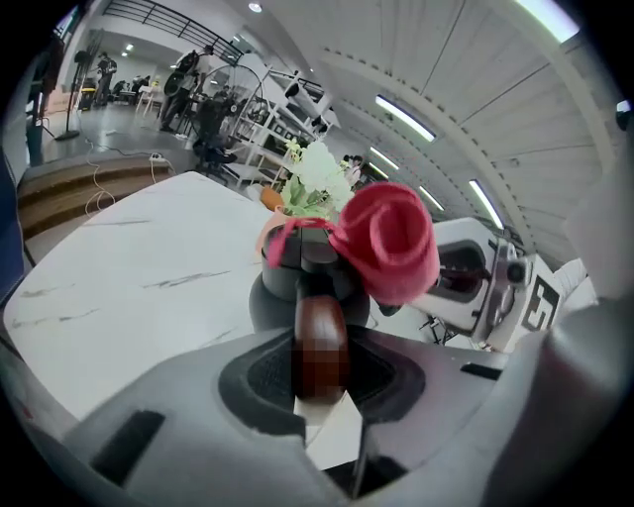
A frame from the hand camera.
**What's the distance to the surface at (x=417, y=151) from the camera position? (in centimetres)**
306.4 cm from the camera.

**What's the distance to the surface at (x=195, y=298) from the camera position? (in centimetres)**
20.8 cm from the camera.

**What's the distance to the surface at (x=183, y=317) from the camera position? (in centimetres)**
17.5 cm from the camera.

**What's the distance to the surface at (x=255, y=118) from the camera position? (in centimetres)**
175.2 cm from the camera.

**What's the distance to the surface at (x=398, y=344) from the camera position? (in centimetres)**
6.7 cm from the camera.

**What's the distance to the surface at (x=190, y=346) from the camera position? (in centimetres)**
15.5 cm from the camera.

